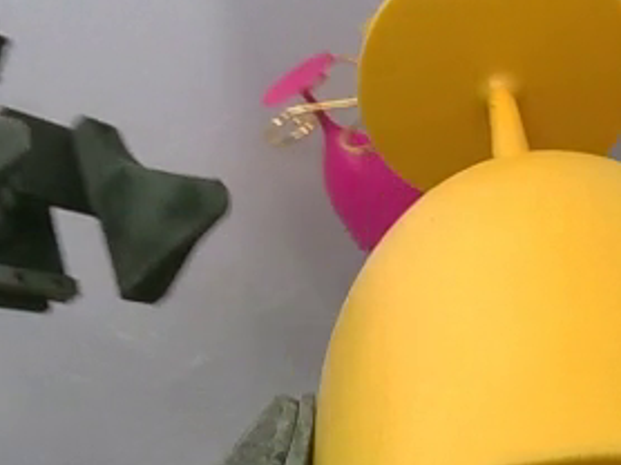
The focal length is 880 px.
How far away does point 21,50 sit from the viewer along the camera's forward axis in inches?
31.01

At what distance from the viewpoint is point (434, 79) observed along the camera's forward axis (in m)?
0.219

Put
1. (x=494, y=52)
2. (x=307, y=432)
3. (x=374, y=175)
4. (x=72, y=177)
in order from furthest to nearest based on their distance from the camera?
(x=374, y=175), (x=72, y=177), (x=494, y=52), (x=307, y=432)

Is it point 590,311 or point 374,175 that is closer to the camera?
point 590,311

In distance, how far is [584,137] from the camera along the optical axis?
220mm

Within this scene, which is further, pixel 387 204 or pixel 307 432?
pixel 387 204

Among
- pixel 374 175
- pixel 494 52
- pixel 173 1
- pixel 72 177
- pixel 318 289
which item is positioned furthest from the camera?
pixel 318 289

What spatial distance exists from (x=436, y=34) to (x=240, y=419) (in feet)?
2.495

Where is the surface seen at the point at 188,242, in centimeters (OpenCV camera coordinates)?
(-5.1, 0.5, 37.7)

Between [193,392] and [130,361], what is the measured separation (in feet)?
0.247

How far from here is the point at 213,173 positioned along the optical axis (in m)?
0.882

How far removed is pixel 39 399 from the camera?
2.714 ft

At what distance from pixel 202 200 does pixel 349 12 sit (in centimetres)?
60.3

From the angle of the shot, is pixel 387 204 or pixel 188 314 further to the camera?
pixel 188 314

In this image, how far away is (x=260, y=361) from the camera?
0.930 m

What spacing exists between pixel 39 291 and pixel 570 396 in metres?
0.330

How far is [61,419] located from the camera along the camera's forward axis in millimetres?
840

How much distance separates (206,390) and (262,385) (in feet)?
0.208

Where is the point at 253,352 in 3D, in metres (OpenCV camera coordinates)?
(-0.059, 0.127, 0.925)

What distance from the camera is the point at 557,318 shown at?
0.095 meters

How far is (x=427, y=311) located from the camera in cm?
10.7

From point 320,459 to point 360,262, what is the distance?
2.857 ft

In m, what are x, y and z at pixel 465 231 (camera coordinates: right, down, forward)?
(0.021, 0.000, 0.120)
